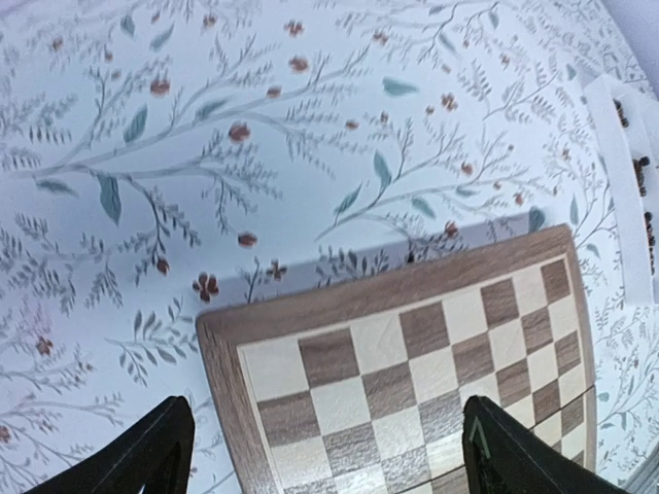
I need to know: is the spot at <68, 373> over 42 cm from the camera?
No.
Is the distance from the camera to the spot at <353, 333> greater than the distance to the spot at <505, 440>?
Yes.
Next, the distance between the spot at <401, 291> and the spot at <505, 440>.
Best guess: 13.9 cm.
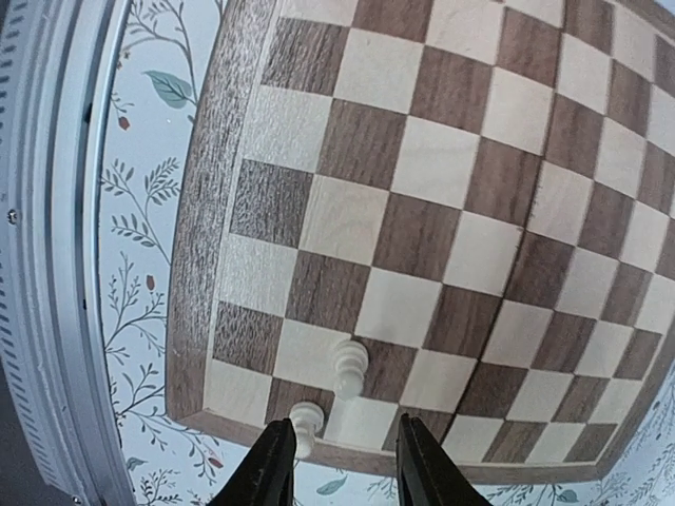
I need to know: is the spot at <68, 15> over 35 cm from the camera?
No.
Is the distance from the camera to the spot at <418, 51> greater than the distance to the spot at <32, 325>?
No.
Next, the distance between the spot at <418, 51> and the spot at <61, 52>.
Best guess: 20.6 cm.
